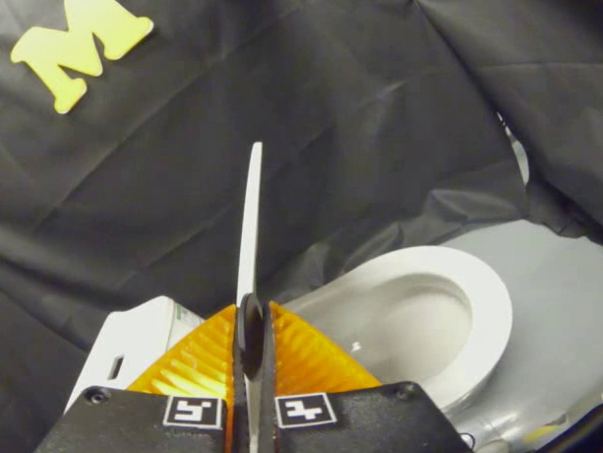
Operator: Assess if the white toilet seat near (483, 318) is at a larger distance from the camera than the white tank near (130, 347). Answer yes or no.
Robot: no
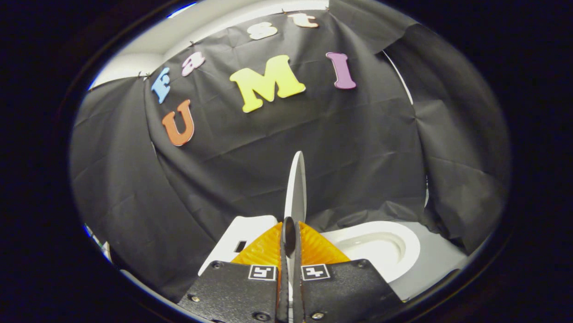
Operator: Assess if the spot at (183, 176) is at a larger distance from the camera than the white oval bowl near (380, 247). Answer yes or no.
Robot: yes
